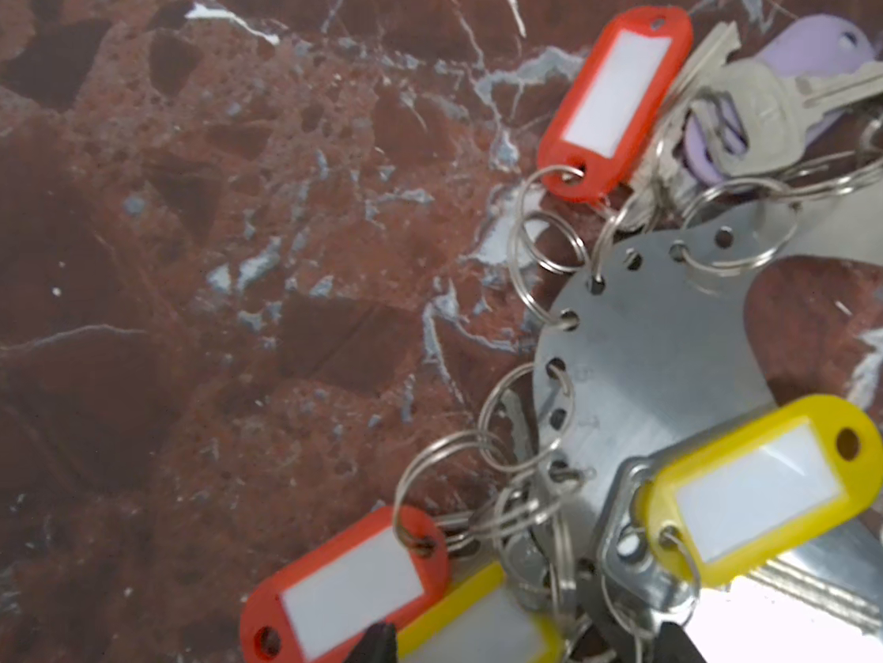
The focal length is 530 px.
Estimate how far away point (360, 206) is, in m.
0.13
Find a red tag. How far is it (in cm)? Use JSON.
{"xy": [616, 98], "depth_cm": 11.8}
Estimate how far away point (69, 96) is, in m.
0.14
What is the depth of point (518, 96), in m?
0.13
